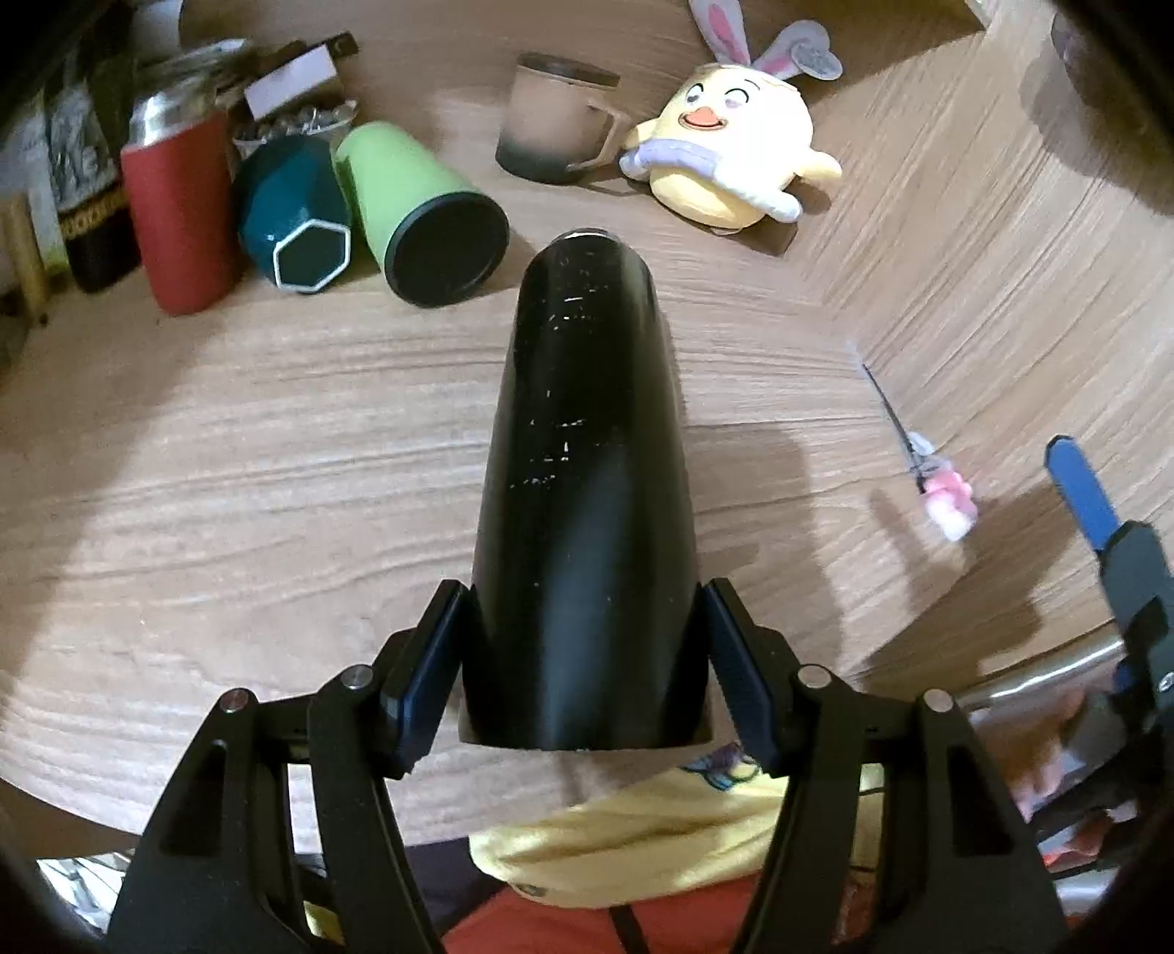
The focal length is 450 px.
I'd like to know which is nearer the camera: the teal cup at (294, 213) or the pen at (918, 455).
the teal cup

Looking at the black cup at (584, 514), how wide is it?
0.055 meters

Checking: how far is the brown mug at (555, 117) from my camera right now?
0.282 meters

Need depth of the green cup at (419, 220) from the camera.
0.166 meters

